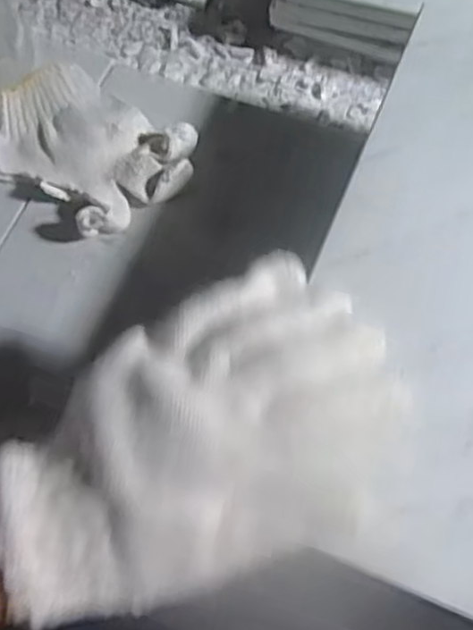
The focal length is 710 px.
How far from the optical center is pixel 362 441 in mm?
284

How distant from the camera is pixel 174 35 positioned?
1.831 feet

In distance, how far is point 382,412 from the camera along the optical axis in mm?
287

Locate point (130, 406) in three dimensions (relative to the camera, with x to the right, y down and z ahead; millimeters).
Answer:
(-40, 34, 275)

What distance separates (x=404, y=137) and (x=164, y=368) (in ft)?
0.605

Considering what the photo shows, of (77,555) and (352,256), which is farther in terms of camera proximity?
(352,256)

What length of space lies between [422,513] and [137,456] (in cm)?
12.7

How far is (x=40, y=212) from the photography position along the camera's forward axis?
1.651ft

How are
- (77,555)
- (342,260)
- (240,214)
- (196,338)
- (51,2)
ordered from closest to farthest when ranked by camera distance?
(77,555), (196,338), (342,260), (240,214), (51,2)

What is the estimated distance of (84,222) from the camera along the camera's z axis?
0.466m

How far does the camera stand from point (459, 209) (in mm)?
352

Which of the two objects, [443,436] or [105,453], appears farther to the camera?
[443,436]

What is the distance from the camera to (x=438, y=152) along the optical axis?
1.193 feet

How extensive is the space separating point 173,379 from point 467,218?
0.173m

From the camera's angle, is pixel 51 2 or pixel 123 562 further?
pixel 51 2

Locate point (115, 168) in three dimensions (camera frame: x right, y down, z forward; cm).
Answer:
(-8.5, -10.4, 49.5)

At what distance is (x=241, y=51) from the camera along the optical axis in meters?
0.544

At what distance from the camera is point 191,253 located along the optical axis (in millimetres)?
482

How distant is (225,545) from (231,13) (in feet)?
1.444

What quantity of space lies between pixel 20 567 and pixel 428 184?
25.3cm

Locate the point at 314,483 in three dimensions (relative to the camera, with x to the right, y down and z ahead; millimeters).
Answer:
(30, 64, 279)

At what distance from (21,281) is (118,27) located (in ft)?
0.772

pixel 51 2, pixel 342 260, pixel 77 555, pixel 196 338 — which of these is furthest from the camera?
pixel 51 2
